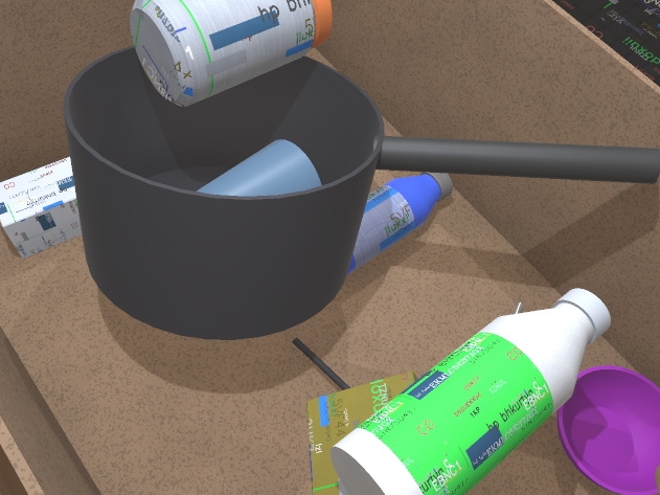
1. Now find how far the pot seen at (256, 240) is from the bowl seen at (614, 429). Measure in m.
0.335 meters.
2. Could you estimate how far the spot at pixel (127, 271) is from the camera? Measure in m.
0.397 meters.
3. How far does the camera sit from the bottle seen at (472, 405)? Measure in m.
0.315 meters.
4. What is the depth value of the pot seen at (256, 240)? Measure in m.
0.368 meters.
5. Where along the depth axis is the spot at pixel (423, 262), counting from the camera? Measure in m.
0.575 meters.
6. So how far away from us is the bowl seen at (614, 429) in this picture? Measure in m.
0.513 meters.
